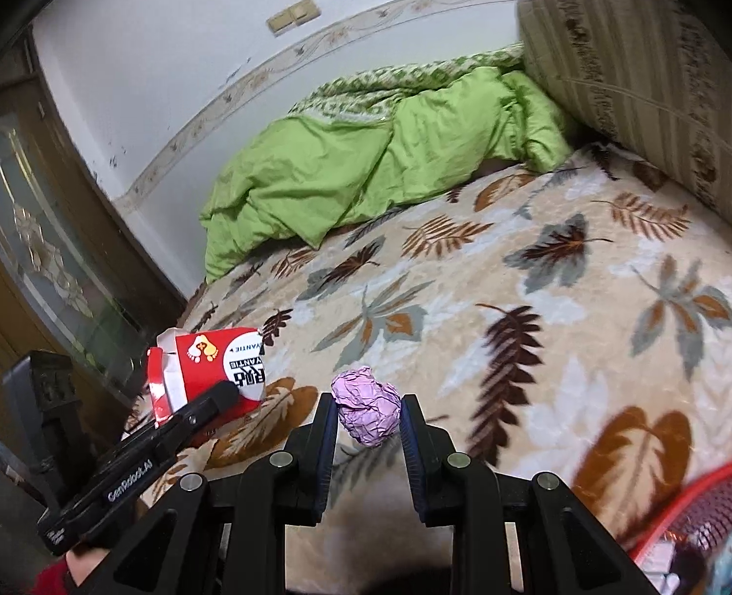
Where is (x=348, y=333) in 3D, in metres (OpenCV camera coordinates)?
(-0.024, 0.048, 0.393)

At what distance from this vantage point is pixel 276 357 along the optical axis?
42.2 centimetres

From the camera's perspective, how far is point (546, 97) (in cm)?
46.1

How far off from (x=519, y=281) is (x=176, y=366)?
1.128ft

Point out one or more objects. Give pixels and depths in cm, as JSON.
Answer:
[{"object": "crumpled purple paper ball", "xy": [369, 411], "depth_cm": 11.1}]

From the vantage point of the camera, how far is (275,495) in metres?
0.062

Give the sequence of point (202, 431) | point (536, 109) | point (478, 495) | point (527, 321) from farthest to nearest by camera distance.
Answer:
point (536, 109), point (527, 321), point (202, 431), point (478, 495)

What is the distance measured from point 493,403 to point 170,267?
1.374 m

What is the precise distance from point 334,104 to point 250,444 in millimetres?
784

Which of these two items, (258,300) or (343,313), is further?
(258,300)

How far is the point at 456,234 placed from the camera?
45.5 centimetres

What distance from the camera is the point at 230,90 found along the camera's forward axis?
782 millimetres

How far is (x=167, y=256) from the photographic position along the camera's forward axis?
1.137 meters

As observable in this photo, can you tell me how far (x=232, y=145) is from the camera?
90.3 centimetres

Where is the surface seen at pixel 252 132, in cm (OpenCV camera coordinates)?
(-38.9, -58.4, 87.9)

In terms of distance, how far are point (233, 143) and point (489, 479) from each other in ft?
3.766

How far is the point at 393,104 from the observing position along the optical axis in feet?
2.135

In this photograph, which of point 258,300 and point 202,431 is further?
point 258,300
